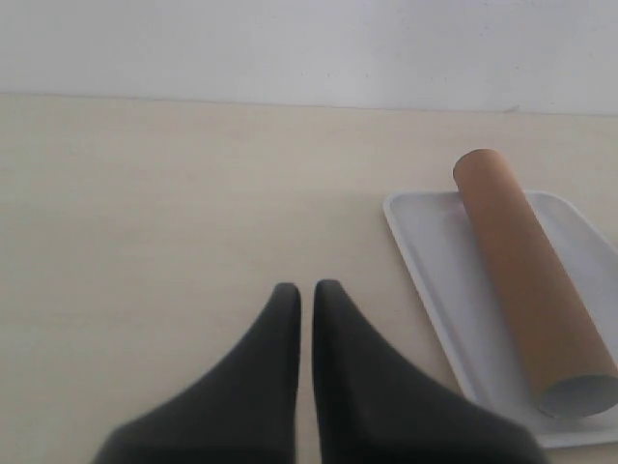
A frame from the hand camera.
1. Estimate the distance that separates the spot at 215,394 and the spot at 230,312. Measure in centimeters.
about 29 cm
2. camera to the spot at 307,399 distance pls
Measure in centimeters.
about 30 cm
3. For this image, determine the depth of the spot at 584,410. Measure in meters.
about 0.29 m
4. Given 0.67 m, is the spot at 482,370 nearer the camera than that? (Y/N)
Y
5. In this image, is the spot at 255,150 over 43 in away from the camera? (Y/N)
N
